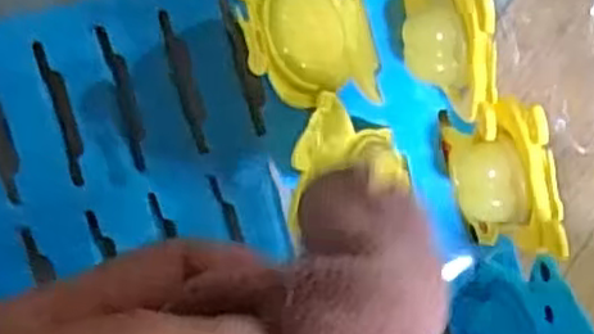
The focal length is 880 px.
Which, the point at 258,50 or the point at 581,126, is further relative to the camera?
the point at 581,126

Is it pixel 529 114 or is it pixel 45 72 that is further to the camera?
pixel 45 72

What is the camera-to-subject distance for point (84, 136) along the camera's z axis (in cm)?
36.9

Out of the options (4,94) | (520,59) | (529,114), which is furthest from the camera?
(520,59)

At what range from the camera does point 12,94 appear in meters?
0.365

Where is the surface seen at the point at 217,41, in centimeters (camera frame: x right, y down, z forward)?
(-3.3, -5.2, 37.3)

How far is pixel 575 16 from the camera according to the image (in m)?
0.414

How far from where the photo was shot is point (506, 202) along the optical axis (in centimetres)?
33.7

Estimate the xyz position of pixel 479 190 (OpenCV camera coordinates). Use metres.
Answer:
(0.072, 0.009, 0.344)

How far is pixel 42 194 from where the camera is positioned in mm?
363

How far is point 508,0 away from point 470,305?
144 mm

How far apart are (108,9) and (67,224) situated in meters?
0.090

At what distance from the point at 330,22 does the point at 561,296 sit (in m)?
0.142

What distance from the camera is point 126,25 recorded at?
368mm

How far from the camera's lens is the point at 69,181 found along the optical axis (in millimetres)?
366

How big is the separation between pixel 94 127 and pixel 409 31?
136mm

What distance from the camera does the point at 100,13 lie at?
0.367 metres

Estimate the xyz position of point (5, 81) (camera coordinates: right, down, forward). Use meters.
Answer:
(-0.118, -0.034, 0.364)

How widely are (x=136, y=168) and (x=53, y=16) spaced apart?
0.231 ft

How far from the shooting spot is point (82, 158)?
367mm

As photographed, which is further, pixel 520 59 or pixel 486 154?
pixel 520 59

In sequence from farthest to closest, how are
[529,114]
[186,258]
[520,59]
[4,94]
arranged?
[520,59], [4,94], [529,114], [186,258]

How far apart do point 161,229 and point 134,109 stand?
51 mm
